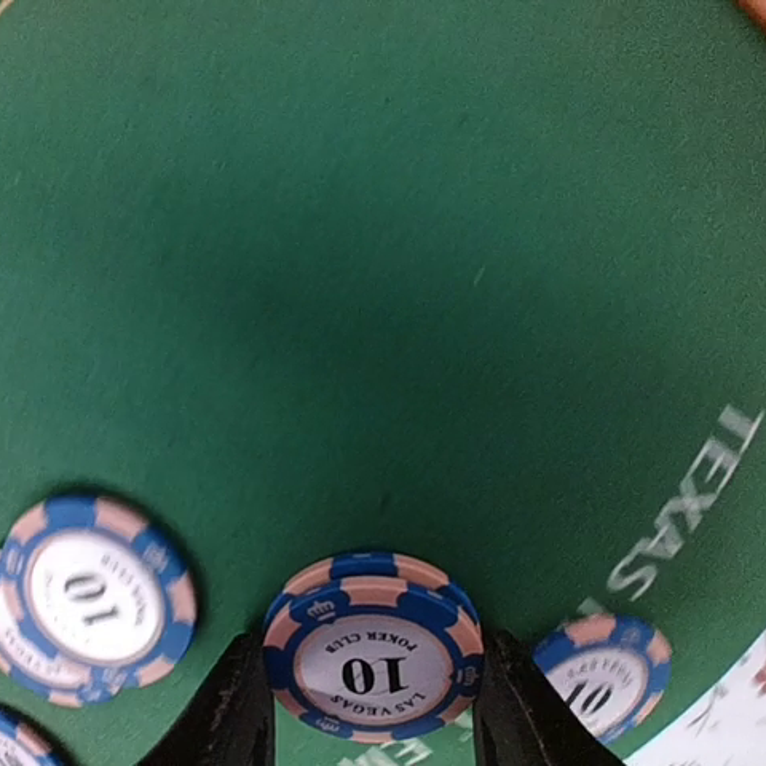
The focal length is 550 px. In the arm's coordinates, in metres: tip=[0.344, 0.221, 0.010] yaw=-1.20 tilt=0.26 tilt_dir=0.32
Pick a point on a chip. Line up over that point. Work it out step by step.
Chip: at (374, 658)
Going straight down, the gripper lands at: (375, 657)
Offset right in the picture ≈ 0.000 m
Offset up in the picture ≈ 0.008 m
Picture right, in the arm's axes = (cos(yaw), sin(yaw)) = (cos(-1.20), sin(-1.20)) = (0.362, -0.932)
Picture up, in the arm's axes = (-sin(yaw), cos(yaw)) = (0.932, 0.362)
Move = offset right × picture right + offset up × picture up = 0.000 × (0.362, -0.932) + 0.008 × (0.932, 0.362) = (0.007, 0.003) m
Goal = tip + move = (0.344, 0.221) + (0.007, 0.003) = (0.351, 0.224) m
Distance to move = √(0.007² + 0.003²) = 0.008 m
Lined up to begin with (within 0.02 m)? 0.008 < 0.02, so yes
